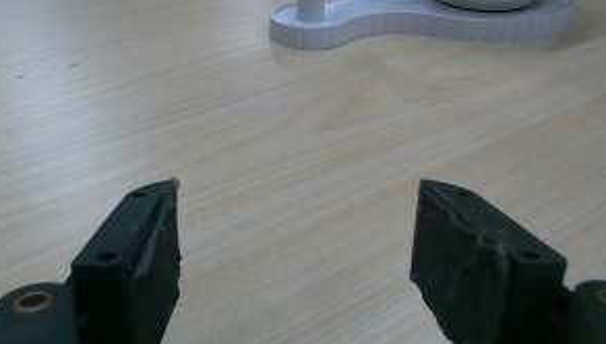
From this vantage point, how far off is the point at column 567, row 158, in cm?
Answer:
22.2 cm
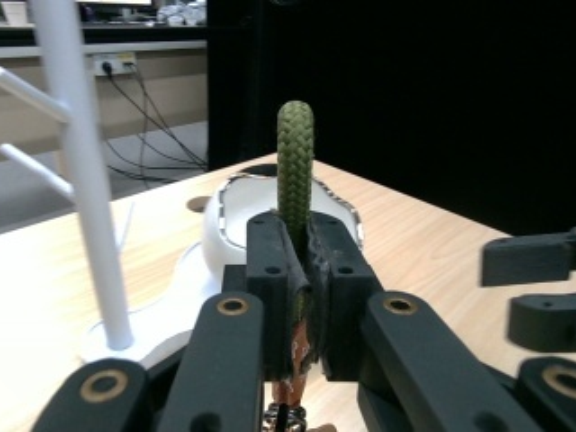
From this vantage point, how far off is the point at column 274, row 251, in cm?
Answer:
8.8 cm
